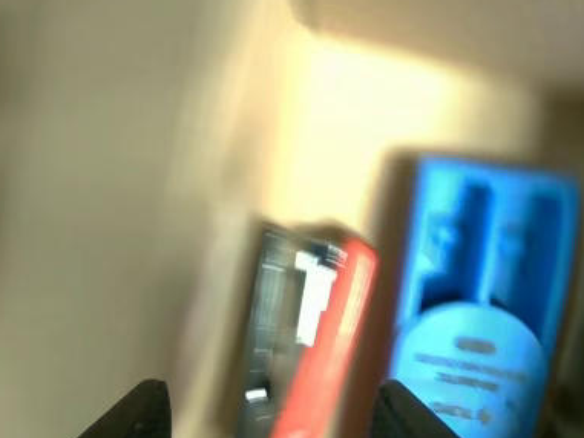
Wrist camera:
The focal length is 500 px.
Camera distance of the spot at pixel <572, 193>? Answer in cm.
16.6 centimetres
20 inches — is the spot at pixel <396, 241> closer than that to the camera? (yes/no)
yes
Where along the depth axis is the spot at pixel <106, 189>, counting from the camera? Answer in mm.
198 millimetres
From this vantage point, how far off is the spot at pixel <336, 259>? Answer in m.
0.174 metres
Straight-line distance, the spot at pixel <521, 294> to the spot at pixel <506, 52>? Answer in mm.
79 millimetres
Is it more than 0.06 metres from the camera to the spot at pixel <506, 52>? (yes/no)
yes
